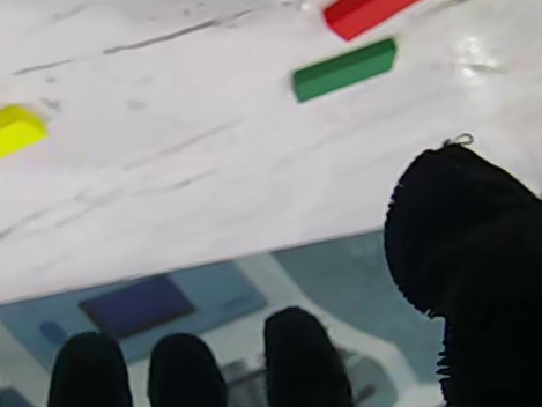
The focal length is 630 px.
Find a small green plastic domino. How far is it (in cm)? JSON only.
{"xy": [366, 63], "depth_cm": 25.3}
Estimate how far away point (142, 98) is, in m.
0.234
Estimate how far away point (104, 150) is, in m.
0.265
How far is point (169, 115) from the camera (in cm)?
25.2
